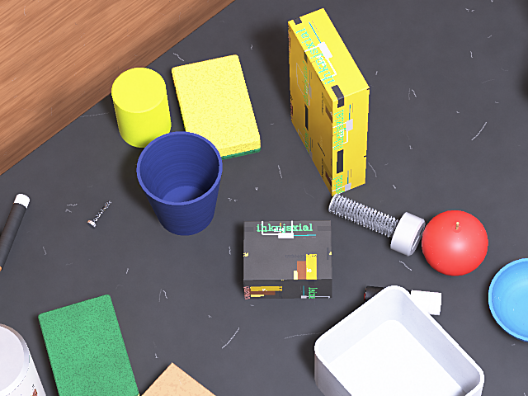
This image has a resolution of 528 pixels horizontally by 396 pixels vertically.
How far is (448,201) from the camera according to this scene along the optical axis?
157.6cm

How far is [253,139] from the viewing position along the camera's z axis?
1589 millimetres

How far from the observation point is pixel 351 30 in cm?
168.0

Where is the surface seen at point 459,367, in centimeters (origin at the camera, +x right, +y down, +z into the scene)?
(17.4, 15.1, 144.9)

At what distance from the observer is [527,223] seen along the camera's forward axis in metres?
1.561

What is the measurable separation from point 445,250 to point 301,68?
0.213 meters

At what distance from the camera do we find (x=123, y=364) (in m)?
1.467

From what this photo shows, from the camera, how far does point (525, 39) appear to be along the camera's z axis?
166.8 cm

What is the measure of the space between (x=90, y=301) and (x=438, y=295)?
1.055 ft

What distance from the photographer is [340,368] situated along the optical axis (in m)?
1.489

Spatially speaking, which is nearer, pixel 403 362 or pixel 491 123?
pixel 403 362

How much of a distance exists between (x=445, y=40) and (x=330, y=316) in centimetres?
33.5

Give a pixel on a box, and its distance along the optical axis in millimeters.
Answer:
(328, 101), 1450 millimeters

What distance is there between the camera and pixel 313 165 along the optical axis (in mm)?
1601

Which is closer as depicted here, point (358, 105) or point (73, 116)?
point (358, 105)

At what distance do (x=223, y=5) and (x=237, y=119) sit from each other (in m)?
0.630

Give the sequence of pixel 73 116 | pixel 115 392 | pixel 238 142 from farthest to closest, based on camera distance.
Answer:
pixel 73 116 > pixel 238 142 > pixel 115 392

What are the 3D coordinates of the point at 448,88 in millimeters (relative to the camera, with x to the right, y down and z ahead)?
(186, -110, 1641)
